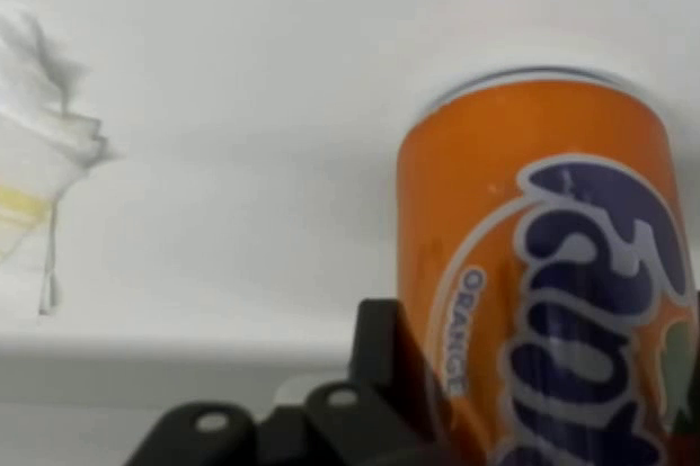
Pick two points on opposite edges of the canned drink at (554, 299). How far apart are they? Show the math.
Real size ~ 5.1 cm
Edge pixels: (402, 319), (693, 281)
Size in the image = sqrt((693 - 402)**2 + (319 - 281)**2) = 293 px
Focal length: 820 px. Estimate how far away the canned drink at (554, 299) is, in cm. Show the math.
Depth = focal length * real size / size in the image = 820 * 5.1 / 293 = 14.3 cm
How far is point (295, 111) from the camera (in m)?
0.174
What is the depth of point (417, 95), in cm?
16.6
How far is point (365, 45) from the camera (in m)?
0.154
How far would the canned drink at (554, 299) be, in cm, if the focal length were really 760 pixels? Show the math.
Depth = focal length * real size / size in the image = 760 * 5.1 / 293 = 13.2 cm
